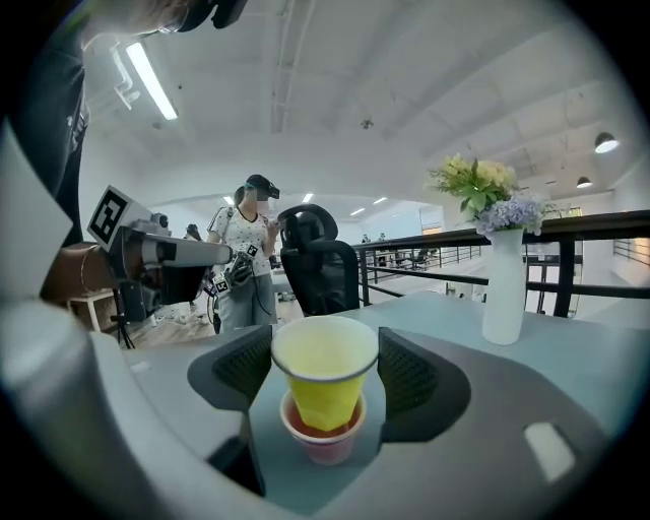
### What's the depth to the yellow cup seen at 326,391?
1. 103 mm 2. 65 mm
2

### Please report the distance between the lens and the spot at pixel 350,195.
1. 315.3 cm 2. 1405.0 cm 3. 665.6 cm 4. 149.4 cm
1

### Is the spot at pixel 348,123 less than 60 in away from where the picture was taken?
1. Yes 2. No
2

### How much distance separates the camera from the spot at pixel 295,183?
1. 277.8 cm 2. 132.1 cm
1

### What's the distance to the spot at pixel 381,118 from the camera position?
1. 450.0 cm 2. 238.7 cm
2

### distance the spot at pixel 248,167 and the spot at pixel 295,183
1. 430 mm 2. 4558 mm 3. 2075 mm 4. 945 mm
4

